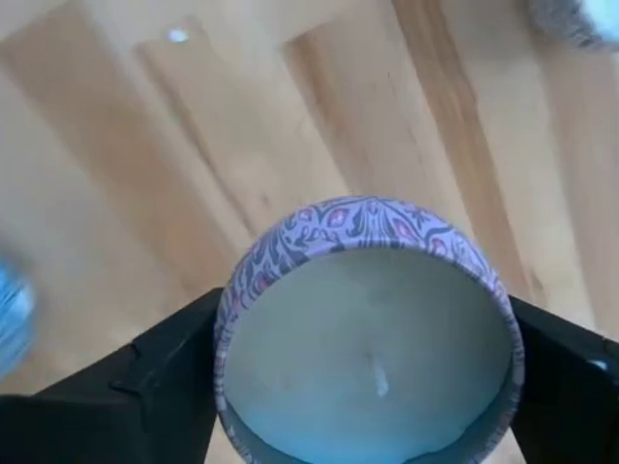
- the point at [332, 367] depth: 3.5 in
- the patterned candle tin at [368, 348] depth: 3.4 in
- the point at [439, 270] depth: 3.1 in
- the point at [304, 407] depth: 3.5 in
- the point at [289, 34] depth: 6.0 in
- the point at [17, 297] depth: 6.9 in
